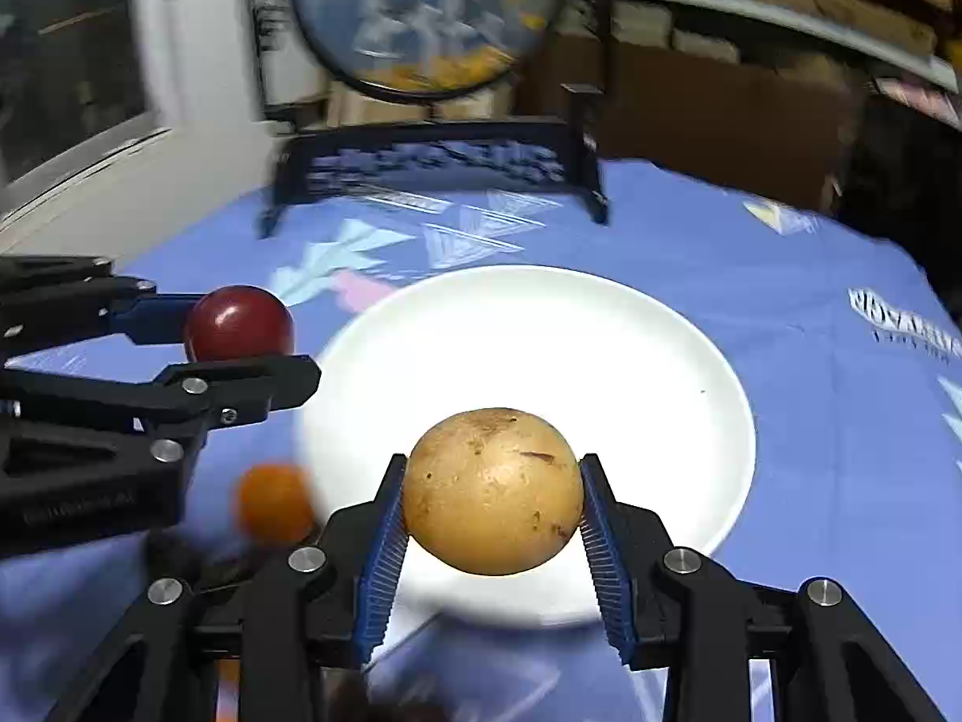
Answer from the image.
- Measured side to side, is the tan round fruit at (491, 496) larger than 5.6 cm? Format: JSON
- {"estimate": false}
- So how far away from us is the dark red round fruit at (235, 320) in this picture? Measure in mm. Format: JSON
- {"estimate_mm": 148}
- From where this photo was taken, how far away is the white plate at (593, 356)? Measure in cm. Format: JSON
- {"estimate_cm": 33}
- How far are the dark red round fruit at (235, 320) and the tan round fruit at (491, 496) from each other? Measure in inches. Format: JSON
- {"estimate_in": 4}
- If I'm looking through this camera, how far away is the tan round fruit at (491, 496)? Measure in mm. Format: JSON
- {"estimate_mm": 98}
